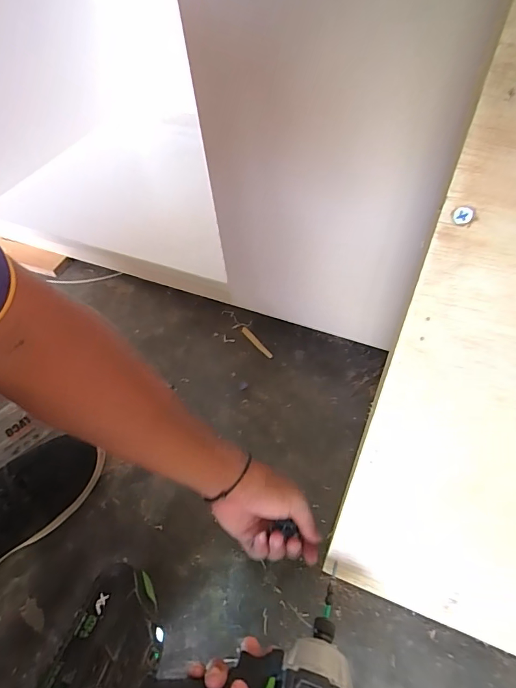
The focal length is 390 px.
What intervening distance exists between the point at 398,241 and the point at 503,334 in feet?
0.94

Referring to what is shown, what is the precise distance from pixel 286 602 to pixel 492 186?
0.43 m

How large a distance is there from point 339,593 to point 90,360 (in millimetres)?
355

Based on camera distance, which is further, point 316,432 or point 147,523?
point 316,432

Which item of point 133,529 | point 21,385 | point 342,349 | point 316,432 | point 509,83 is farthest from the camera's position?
point 342,349

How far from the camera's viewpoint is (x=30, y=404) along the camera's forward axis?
27.5 centimetres

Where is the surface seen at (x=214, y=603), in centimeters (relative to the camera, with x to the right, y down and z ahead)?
(-4.6, 27.7, 41.8)

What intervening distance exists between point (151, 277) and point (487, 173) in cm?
61.8

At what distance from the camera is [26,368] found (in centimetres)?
25.7

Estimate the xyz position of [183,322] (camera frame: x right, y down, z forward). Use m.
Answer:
(-0.129, -0.038, 0.677)

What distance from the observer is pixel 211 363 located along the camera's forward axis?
24.28 inches

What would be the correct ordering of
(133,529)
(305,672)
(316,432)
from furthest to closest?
(316,432) → (133,529) → (305,672)

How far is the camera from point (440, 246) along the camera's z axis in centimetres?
16.2

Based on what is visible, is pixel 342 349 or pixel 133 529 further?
pixel 342 349

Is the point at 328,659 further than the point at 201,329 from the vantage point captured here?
No

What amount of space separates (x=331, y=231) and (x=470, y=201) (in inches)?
13.43

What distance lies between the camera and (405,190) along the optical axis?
1.290 feet

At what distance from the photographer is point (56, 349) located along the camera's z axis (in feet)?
0.86

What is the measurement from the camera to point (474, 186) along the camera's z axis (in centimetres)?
14.4

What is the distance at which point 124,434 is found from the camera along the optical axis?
298 millimetres

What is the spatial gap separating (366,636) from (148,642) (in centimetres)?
21.4

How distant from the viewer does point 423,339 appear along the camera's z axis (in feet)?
0.63

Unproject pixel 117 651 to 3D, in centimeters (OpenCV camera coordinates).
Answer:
(-11.6, 25.4, 32.4)
